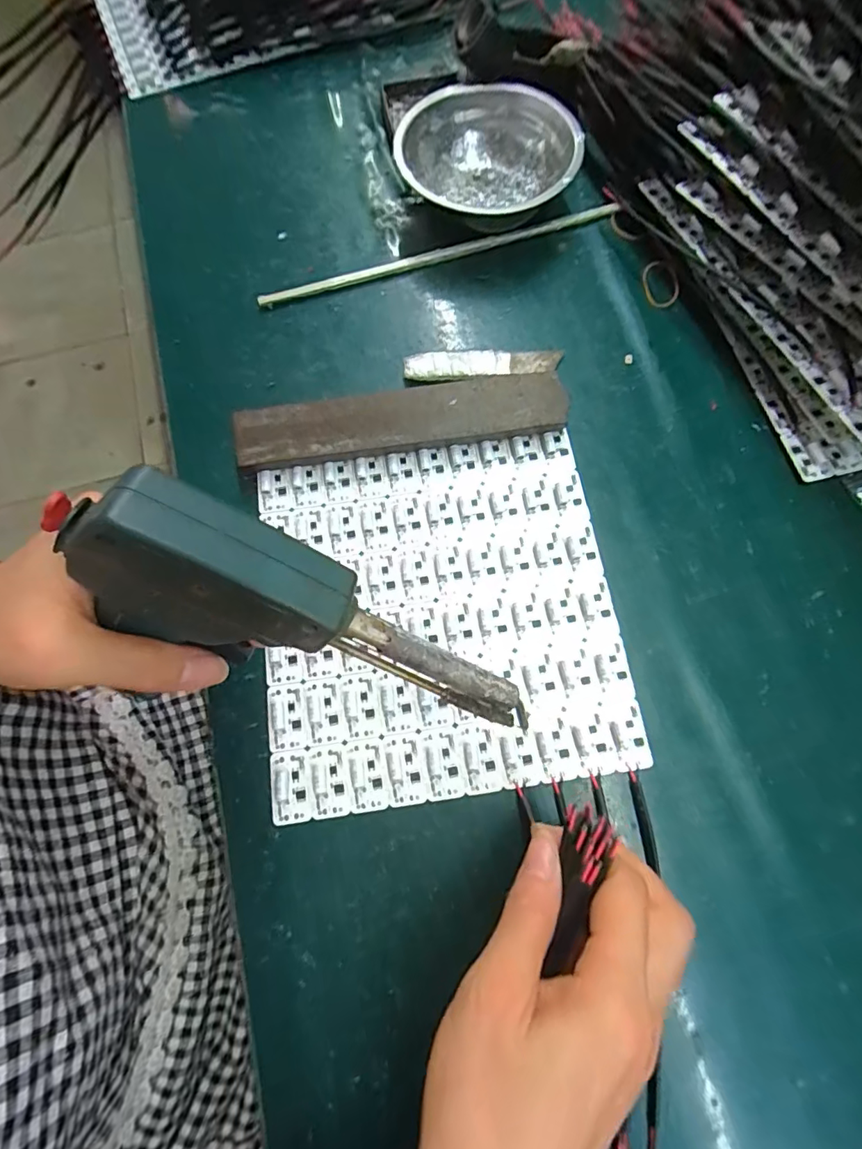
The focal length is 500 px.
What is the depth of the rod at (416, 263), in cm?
36.2
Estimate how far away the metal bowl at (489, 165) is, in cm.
37.1
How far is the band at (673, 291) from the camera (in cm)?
35.3
